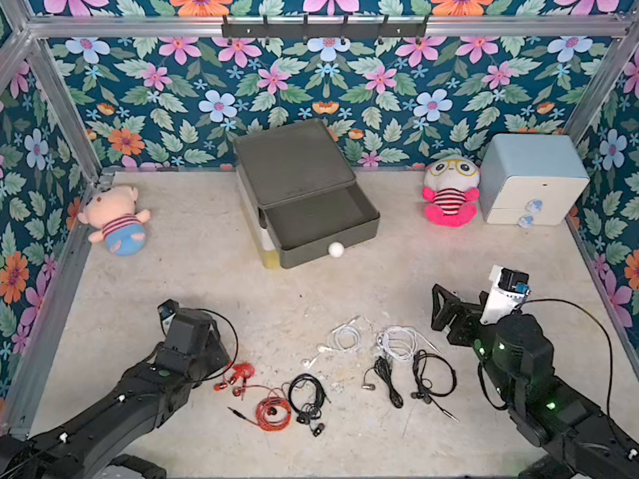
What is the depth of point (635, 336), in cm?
97.9
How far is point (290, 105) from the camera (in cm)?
111.2
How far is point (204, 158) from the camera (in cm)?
123.6
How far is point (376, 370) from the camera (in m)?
0.899
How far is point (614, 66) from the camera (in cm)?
101.2
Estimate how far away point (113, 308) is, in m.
0.985
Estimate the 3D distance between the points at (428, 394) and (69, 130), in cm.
97.4
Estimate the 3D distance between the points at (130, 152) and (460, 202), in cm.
81.7
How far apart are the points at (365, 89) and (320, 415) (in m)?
0.691
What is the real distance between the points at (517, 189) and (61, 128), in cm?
103.7
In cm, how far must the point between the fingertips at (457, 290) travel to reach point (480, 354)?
14.3
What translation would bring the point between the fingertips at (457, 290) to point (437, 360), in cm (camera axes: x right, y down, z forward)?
-1.0, 14.5, 8.3
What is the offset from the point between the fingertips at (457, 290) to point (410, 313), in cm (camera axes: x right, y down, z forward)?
-4.5, 7.1, 15.2
